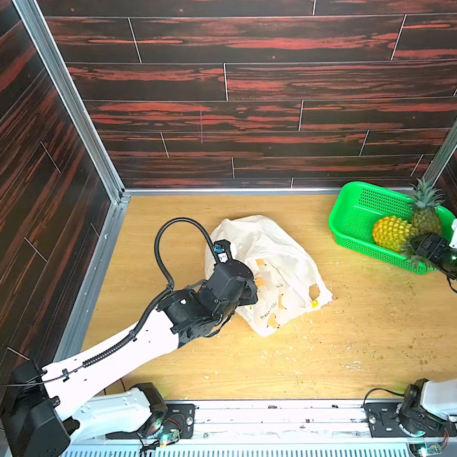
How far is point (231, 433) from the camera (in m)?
0.742
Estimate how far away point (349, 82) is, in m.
0.911
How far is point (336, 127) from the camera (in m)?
1.029
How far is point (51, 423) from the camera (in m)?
0.381
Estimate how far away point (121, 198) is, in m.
1.241
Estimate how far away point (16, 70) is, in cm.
74.7
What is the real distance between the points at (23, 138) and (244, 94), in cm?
57.9
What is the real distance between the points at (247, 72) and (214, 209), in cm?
49.0
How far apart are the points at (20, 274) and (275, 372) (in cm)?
67.0
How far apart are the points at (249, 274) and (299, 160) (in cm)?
67.2
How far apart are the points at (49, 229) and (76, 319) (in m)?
0.290
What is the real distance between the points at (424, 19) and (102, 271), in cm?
115.5
